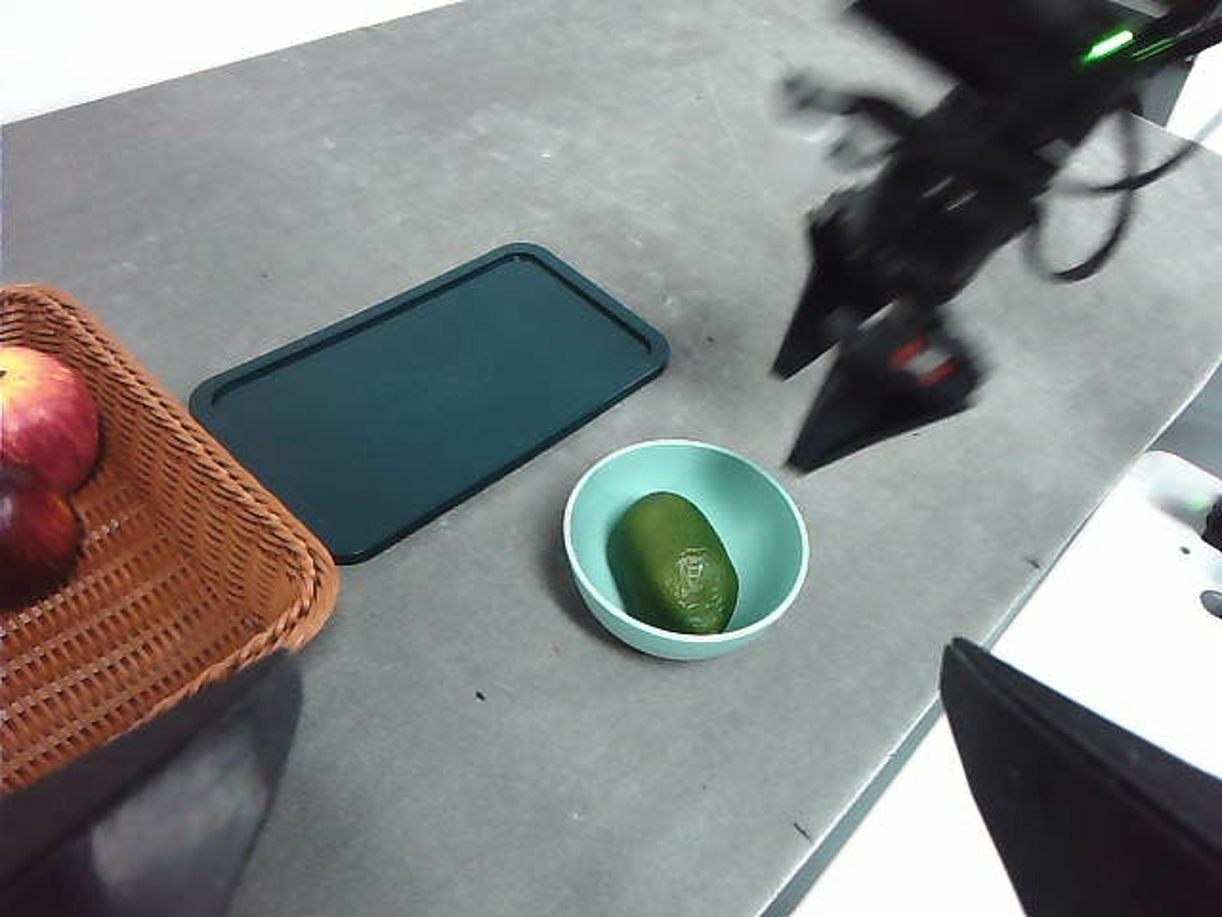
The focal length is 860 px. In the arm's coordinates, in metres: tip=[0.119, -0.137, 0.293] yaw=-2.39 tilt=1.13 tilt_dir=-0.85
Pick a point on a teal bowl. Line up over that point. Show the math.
Teal bowl: at (753, 514)
Where the gripper would land: below the picture
Offset right in the picture ≈ 0.082 m
Offset up in the picture ≈ 0.234 m
Picture right, in the arm's axes = (cos(yaw), sin(yaw)) = (cos(-2.39), sin(-2.39)) = (-0.731, -0.683)
Picture up, in the arm's axes = (-sin(yaw), cos(yaw)) = (0.683, -0.731)
Move = offset right × picture right + offset up × picture up = 0.082 × (-0.731, -0.683) + 0.234 × (0.683, -0.731) = (0.100, -0.227) m
Target = tip + move = (0.119, -0.137) + (0.100, -0.227) = (0.219, -0.364) m
Distance to move = √(0.100² + (-0.227)²) = 0.248 m
Lined up already (within 0.02 m)? 0.248 ≥ 0.02, so no
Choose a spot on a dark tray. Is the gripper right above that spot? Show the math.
Dark tray: at (388, 415)
Where the gripper would land: below the picture
Offset right in the picture ≈ -0.127 m
Offset up in the picture ≈ 0.316 m
Picture right, in the arm's axes = (cos(yaw), sin(yaw)) = (cos(-2.39), sin(-2.39)) = (-0.731, -0.683)
Picture up, in the arm's axes = (-sin(yaw), cos(yaw)) = (0.683, -0.731)
Move = offset right × picture right + offset up × picture up = -0.127 × (-0.731, -0.683) + 0.316 × (0.683, -0.731) = (0.309, -0.144) m
Target = tip + move = (0.119, -0.137) + (0.309, -0.144) = (0.428, -0.281) m
Distance to move = √(0.309² + (-0.144)²) = 0.341 m
Lined up (within 0.02 m)? 0.341 ≥ 0.02, so no
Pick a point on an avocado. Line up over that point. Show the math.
Avocado: at (676, 577)
Where the gripper would land: below the picture
Offset right in the picture ≈ 0.038 m
Offset up in the picture ≈ 0.186 m
Picture right, in the arm's axes = (cos(yaw), sin(yaw)) = (cos(-2.39), sin(-2.39)) = (-0.731, -0.683)
Picture up, in the arm's axes = (-sin(yaw), cos(yaw)) = (0.683, -0.731)
Move = offset right × picture right + offset up × picture up = 0.038 × (-0.731, -0.683) + 0.186 × (0.683, -0.731) = (0.099, -0.162) m
Target = tip + move = (0.119, -0.137) + (0.099, -0.162) = (0.218, -0.299) m
Distance to move = √(0.099² + (-0.162)²) = 0.190 m
Lined up already (within 0.02 m)? 0.190 ≥ 0.02, so no
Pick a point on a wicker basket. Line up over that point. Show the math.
Wicker basket: at (197, 577)
Where the gripper would land: below the picture
Offset right in the picture ≈ -0.195 m
Offset up in the picture ≈ 0.191 m
Picture right, in the arm's axes = (cos(yaw), sin(yaw)) = (cos(-2.39), sin(-2.39)) = (-0.731, -0.683)
Picture up, in the arm's axes = (-sin(yaw), cos(yaw)) = (0.683, -0.731)
Move = offset right × picture right + offset up × picture up = -0.195 × (-0.731, -0.683) + 0.191 × (0.683, -0.731) = (0.273, -0.006) m
Target = tip + move = (0.119, -0.137) + (0.273, -0.006) = (0.392, -0.143) m
Distance to move = √(0.273² + (-0.006)²) = 0.273 m
Lined up already (within 0.02 m)? 0.273 ≥ 0.02, so no
